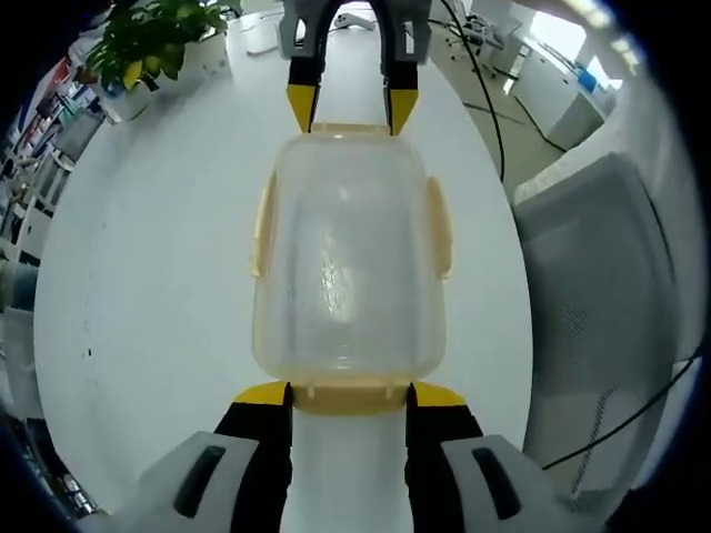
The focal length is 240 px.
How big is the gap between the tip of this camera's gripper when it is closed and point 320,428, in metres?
0.096

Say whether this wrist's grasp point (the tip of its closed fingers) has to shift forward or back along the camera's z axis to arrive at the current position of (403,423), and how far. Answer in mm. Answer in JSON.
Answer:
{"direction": "forward", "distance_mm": 46}

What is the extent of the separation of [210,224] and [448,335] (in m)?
0.264

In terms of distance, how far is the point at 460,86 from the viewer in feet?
4.728

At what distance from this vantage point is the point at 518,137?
131.2 centimetres

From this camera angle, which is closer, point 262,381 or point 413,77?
point 413,77

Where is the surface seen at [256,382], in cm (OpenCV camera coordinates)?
(-8.6, 9.5, 18.0)

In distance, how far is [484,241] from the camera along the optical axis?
8.43 inches

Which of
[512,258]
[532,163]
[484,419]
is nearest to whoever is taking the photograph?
[484,419]

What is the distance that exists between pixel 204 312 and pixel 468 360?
25.2 cm

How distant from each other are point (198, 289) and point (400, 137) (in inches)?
11.25

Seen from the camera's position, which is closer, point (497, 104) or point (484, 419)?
point (484, 419)

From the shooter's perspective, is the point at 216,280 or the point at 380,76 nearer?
the point at 216,280

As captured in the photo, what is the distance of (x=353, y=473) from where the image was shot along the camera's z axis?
0.515ft

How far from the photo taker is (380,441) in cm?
16.6

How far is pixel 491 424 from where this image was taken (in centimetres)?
16.7

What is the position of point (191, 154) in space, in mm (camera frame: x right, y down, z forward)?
(-237, -175, 250)

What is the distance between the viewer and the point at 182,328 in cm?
19.0

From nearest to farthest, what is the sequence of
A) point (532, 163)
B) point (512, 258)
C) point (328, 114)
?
point (512, 258) → point (328, 114) → point (532, 163)

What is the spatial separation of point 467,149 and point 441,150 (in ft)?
0.134

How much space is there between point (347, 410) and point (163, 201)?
329mm

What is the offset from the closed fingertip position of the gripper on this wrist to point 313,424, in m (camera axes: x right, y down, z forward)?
(-0.031, 0.078, 0.046)

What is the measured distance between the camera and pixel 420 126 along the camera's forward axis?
25.6 centimetres

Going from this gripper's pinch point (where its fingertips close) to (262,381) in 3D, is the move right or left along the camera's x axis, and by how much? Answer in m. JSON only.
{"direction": "left", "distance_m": 0.077}

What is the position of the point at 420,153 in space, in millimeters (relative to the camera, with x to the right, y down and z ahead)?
(79, -142, 242)

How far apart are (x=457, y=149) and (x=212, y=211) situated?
303 mm

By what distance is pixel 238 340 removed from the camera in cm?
18.9
